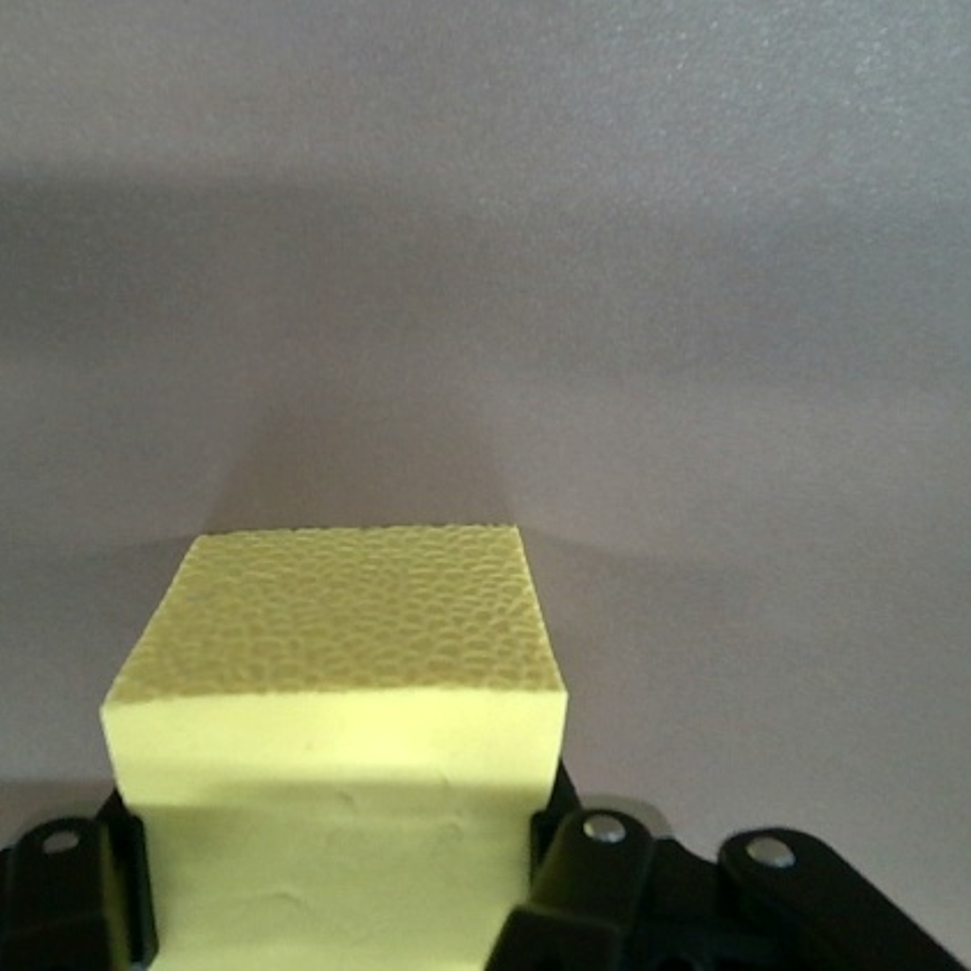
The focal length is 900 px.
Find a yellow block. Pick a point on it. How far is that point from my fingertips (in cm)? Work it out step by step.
Where the fingertips would meet: at (355, 746), depth ≈ 16.4 cm
Yellow block: at (333, 711), depth ≈ 11.3 cm
Forward = object depth − fingertip depth = 11.3 − 16.4 = -5.1 cm
Right of the fingertips ≈ 0.1 cm
Down from the fingertips ≈ -2.3 cm
Straight-line distance = √(forward² + right² + down²) = √((-5.1)² + 0.1² + (-2.3)²) = 5.6 cm
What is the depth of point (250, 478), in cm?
16.5
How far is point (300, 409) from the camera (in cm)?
16.1
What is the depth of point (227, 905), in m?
0.12
